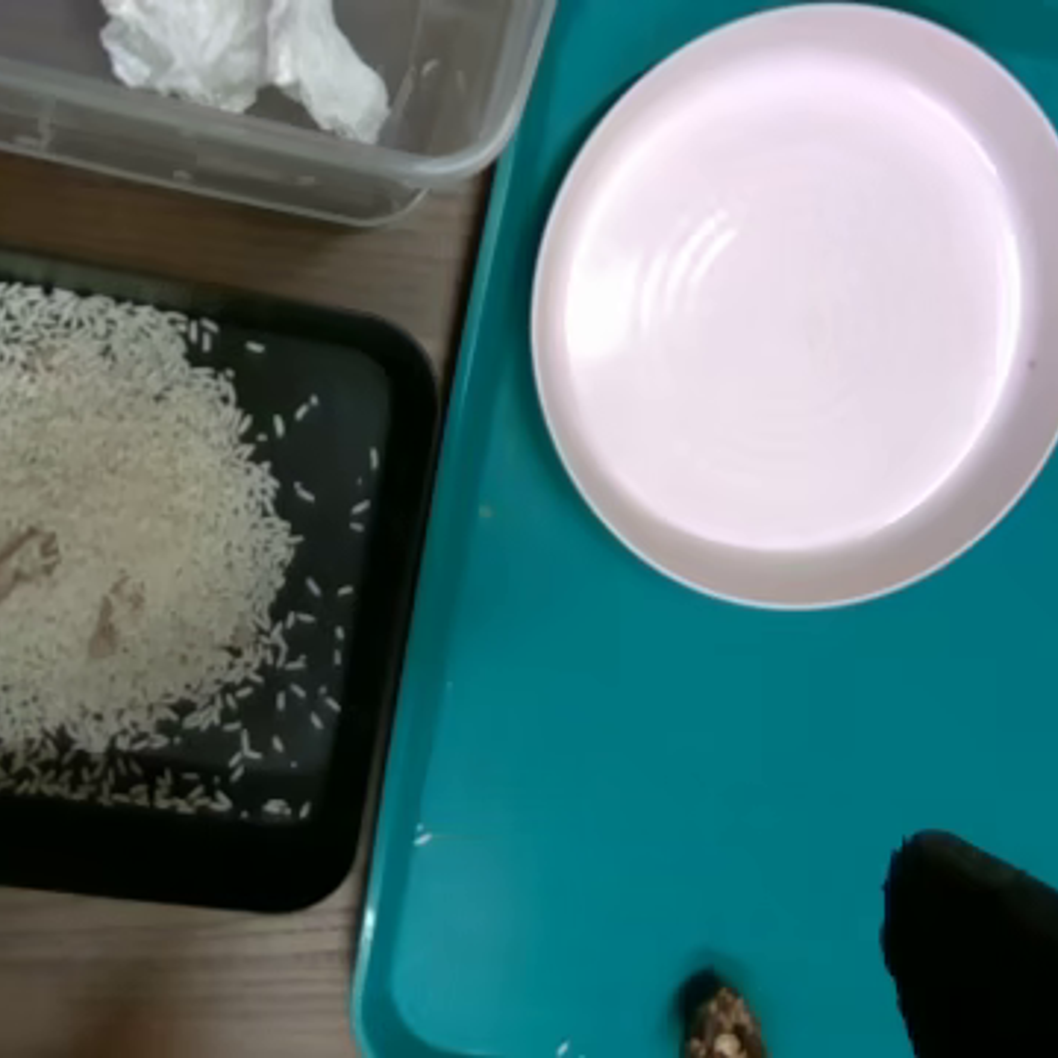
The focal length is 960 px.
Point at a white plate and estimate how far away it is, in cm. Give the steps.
Location: (821, 283)
Endpoints: (603, 516), (1024, 94)
Size in the image = √((1024 - 603)² + (516 - 94)²) = 596 px
Actual size ≈ 18.8 cm
Distance = focal length · actual size / size in the image = 960 · 18.8 / 596 = 30.3 cm
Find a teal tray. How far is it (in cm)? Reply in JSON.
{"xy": [677, 753], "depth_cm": 34.3}
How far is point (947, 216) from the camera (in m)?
0.315
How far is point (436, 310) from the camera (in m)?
0.308
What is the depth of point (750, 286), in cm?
31.1
